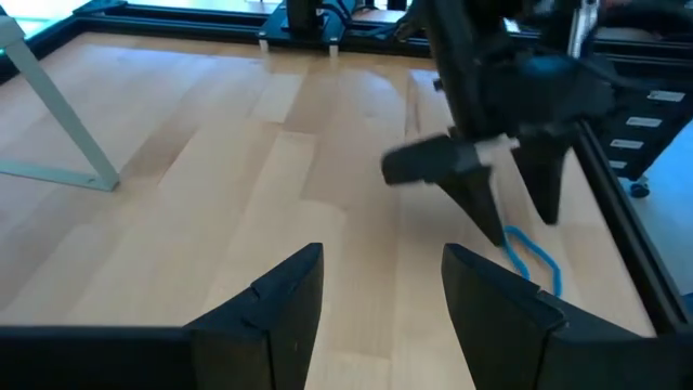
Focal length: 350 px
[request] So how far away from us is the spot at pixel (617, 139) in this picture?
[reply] 556mm
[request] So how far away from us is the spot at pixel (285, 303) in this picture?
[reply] 67mm
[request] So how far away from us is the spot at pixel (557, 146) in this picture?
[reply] 269mm
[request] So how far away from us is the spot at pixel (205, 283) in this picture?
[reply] 270mm
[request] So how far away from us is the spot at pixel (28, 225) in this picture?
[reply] 304mm
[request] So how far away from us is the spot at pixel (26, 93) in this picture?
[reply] 443mm
